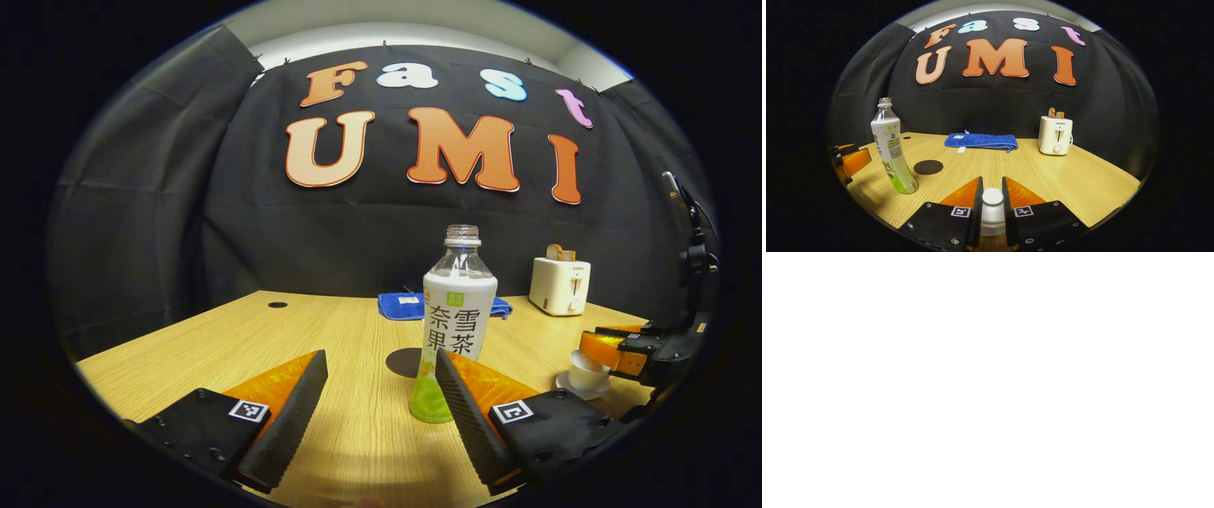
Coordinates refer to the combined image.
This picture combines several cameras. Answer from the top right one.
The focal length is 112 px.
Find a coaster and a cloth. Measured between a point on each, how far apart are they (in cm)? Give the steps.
Coaster: pixel (928, 167), depth ≈ 29.1 cm
Cloth: pixel (981, 140), depth ≈ 51.3 cm
Difference across the image ≈ 17.0 cm
Depth difference = 51.3 - 29.1 = 22.2 cm
Straight-line distance = √(difference across the image² + depth difference²) = √(17.0² + 22.2²) = 28.0 cm
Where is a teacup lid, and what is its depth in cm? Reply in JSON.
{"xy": [992, 201], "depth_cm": 8.7}
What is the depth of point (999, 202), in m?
0.084
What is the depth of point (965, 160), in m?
0.370
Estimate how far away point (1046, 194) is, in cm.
18.9
